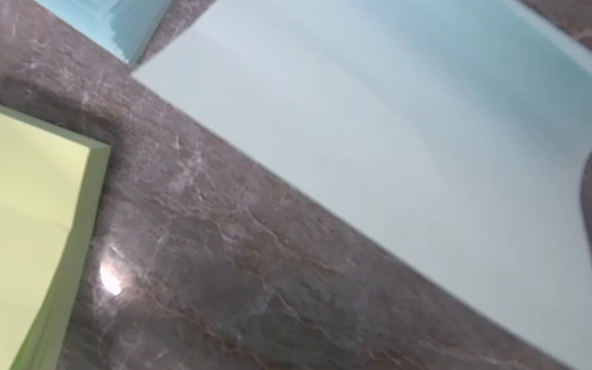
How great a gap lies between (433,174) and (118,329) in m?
0.081

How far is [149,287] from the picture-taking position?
0.105 meters

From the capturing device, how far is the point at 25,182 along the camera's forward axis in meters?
0.088

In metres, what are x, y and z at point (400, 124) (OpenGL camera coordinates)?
(0.022, 0.013, -0.105)

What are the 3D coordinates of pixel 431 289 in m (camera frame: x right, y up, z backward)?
(0.028, -0.021, -0.108)

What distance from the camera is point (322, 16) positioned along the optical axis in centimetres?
10.2

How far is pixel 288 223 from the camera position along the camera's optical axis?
0.106m

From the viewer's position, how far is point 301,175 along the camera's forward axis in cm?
10.5

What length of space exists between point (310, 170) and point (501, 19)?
49 mm

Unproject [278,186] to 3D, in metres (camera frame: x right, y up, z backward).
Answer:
(-0.005, 0.000, -0.105)

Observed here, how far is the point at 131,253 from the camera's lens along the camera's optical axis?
10.4cm

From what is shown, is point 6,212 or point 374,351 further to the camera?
point 374,351

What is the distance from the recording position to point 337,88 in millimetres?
104

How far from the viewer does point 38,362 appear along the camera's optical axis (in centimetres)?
9.4

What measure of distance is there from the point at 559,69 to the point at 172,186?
8.5cm

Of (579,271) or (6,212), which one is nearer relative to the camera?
(6,212)

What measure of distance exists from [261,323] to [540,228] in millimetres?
62

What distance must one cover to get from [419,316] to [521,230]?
0.089 feet

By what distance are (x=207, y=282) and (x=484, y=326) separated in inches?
2.38

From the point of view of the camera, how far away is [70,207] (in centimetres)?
9.0
